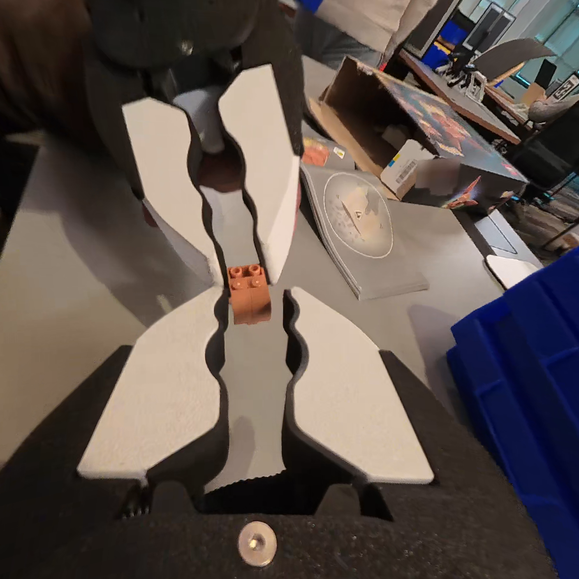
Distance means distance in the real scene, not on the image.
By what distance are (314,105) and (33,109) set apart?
460 millimetres

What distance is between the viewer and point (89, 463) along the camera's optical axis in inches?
2.27

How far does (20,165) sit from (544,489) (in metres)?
0.44

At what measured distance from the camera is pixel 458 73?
2.73m

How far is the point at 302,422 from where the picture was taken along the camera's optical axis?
0.07 meters

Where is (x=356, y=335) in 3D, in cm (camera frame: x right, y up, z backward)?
(1.9, -1.5, -10.3)

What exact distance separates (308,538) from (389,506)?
18 millimetres

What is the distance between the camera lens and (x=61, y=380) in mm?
152

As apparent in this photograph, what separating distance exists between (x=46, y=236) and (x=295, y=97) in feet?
0.56

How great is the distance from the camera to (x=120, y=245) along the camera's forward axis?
0.727 ft

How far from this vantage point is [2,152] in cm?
25.4

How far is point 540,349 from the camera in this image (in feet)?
0.79

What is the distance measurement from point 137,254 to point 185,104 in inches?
4.14

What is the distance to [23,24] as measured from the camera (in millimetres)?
207

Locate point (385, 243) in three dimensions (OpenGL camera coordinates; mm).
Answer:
(106, 50, -401)

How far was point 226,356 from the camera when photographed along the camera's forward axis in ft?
0.69

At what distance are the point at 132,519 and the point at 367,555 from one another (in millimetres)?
36

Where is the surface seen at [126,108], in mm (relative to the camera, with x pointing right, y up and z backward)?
(-72, 77, -143)
